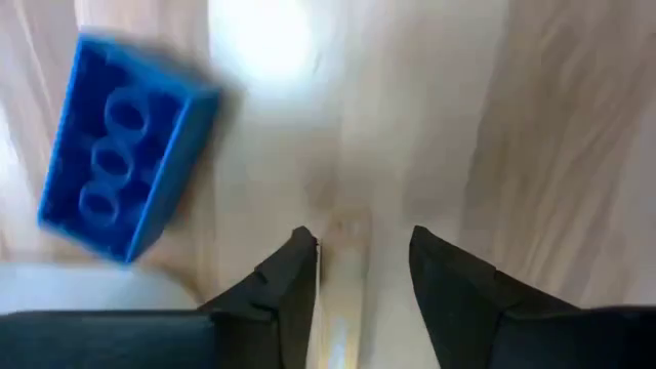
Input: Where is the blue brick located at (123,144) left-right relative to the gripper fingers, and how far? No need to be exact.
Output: From here, 3 inches left.
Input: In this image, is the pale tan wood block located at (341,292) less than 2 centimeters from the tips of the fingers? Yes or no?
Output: No.
